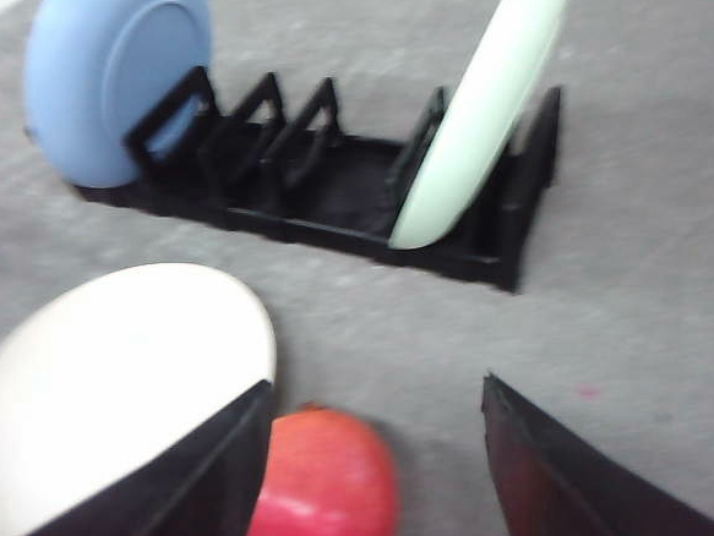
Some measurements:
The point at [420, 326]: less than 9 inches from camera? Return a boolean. false
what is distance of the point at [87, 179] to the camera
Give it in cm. 43.0 centimetres, roughly.
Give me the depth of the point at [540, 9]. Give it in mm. Roughly 235 millimetres.
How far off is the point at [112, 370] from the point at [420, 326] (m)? ~0.209 metres
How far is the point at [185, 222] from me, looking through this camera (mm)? Roughly 463 millimetres.
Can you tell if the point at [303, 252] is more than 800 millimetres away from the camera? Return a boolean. false
